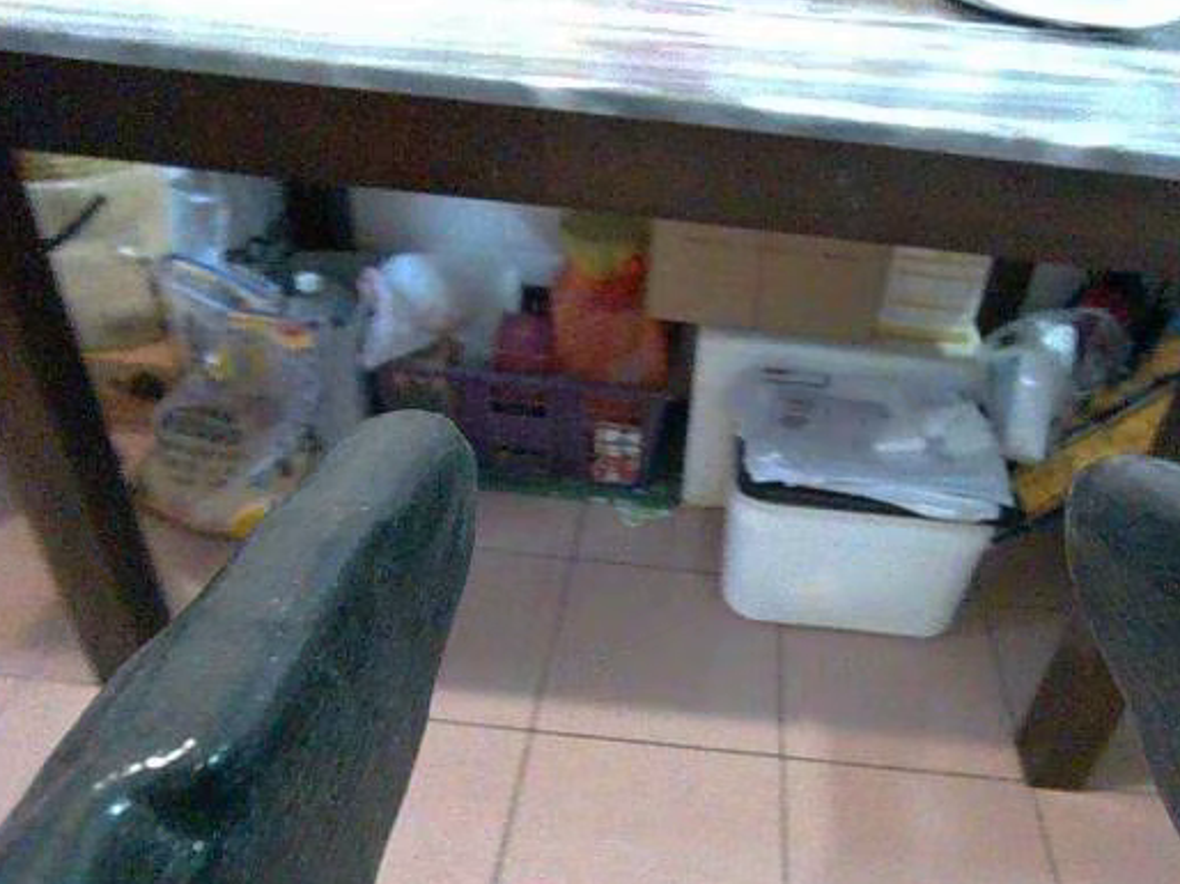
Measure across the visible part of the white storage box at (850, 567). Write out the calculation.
Physical size ≈ 29.3 cm
Edges: (725, 546), (967, 588)
Size in pixels = sqrt((967 - 725)^2 + (588 - 546)^2) = 246 px
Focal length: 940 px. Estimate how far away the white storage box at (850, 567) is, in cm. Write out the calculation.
Distance = focal length * physical size / size in pixels = 940 * 29.3 / 246 = 112.0 cm
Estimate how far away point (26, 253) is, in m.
0.749
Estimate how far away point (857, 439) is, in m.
1.080
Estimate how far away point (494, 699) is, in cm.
105.0
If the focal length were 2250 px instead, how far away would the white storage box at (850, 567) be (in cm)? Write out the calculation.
Distance = focal length * physical size / size in pixels = 2250 * 29.3 / 246 = 268.0 cm
